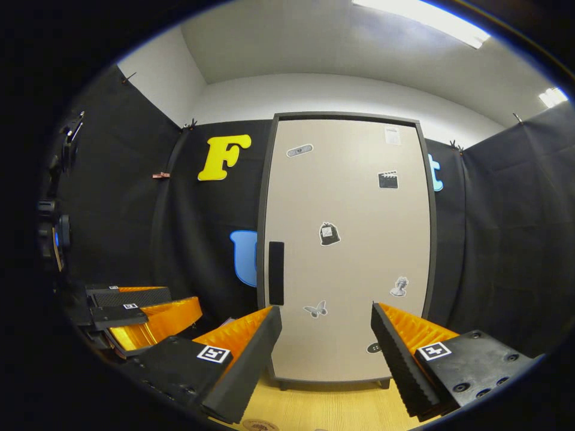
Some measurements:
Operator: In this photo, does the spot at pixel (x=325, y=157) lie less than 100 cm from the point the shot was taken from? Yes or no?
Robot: Yes
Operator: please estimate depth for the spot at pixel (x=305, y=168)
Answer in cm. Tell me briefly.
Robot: Roughly 41.5 cm.
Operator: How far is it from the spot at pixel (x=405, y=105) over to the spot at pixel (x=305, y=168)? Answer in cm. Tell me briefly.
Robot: 150.0 cm or so.
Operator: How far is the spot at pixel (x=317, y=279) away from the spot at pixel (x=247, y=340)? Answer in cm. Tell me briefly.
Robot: Straight line: 29.7 cm.
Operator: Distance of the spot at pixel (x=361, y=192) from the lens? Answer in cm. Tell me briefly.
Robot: Around 37.5 cm.
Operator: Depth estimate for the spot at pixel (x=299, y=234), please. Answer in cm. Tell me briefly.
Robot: About 39.2 cm from the camera.
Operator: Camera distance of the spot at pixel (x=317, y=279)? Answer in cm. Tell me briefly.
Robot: 36.6 cm, roughly.
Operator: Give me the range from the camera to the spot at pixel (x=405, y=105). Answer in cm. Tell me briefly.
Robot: Approximately 113.1 cm.
